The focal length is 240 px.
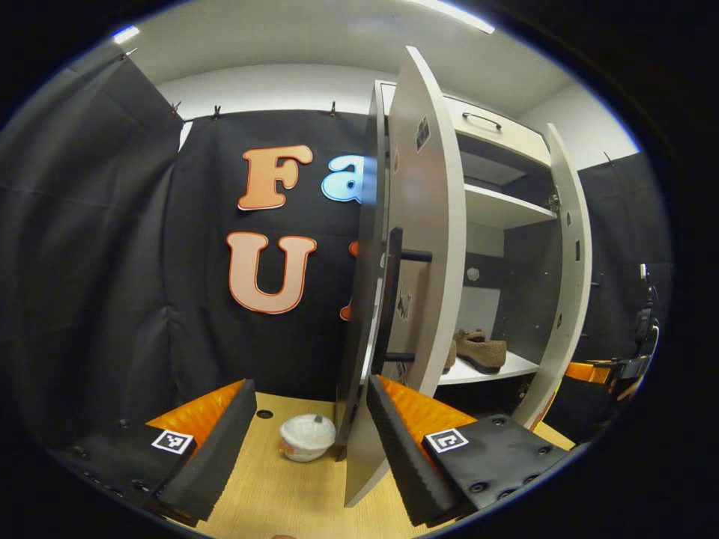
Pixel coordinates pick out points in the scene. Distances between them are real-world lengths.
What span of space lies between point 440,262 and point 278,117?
119.1 centimetres

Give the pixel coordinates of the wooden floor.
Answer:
(281, 495)

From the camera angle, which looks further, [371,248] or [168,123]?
[168,123]

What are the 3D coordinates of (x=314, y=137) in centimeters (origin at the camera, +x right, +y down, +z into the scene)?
(-16.9, -68.0, 91.8)

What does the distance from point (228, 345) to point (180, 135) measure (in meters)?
1.237

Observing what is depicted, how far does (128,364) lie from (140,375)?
0.240ft

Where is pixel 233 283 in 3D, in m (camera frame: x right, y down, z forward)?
(-0.474, 0.059, 0.813)

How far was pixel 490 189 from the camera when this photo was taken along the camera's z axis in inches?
29.67

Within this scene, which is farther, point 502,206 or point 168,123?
point 168,123

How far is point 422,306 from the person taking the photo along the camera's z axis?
0.710ft

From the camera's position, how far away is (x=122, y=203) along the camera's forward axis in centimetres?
48.5

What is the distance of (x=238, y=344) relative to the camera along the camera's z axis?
82.0 centimetres

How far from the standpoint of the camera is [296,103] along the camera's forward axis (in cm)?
94.9

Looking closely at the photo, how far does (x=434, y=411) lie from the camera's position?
0.322 feet

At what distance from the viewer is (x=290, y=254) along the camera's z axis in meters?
0.838

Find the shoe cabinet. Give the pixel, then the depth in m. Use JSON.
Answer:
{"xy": [506, 217], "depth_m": 0.621}

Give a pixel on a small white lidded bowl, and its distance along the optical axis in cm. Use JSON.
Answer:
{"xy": [306, 436], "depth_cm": 42.3}

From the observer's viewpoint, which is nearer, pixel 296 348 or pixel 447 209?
pixel 447 209

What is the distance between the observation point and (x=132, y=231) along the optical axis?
1.838ft

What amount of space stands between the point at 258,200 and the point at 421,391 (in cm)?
89.9
